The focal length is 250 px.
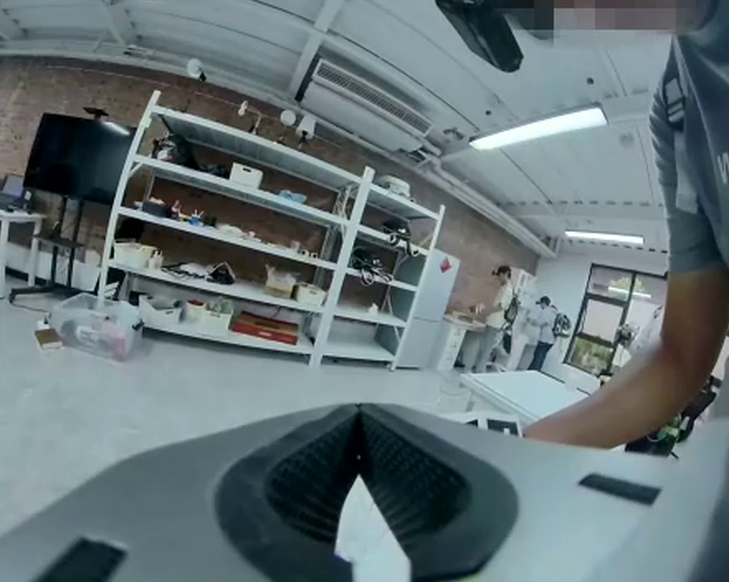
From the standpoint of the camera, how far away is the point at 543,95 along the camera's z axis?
1.43m

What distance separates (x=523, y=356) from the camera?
4133 millimetres

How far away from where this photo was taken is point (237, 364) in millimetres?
1877

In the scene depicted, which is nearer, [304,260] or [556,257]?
[304,260]

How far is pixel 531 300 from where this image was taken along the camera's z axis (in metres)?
4.42

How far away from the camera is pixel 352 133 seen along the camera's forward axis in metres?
2.52

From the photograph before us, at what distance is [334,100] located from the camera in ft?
6.41

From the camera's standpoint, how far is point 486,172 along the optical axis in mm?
3087

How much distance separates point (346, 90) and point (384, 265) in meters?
2.00

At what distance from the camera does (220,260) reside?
228.9 centimetres

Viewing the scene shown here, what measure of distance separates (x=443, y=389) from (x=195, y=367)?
2.48 m

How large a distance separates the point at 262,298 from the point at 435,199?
2.70 meters

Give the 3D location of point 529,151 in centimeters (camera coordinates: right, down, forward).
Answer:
(186.8, -154.2, 224.8)

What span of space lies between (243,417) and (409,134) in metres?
2.87

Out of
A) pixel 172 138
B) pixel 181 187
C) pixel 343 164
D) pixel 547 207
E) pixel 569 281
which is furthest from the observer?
pixel 569 281

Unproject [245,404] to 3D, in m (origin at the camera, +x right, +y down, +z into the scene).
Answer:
(-0.779, 0.758, 1.465)

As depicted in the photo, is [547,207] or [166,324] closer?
[166,324]

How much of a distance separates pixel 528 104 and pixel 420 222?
1888 mm

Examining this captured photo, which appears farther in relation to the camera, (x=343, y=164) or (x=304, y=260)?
(x=343, y=164)

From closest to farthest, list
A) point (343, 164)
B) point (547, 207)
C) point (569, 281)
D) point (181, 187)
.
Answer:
point (181, 187), point (343, 164), point (547, 207), point (569, 281)

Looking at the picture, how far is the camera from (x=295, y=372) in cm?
209.4

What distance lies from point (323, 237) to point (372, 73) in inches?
69.02

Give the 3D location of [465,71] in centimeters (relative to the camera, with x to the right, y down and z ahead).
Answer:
(84.1, -177.4, 152.0)
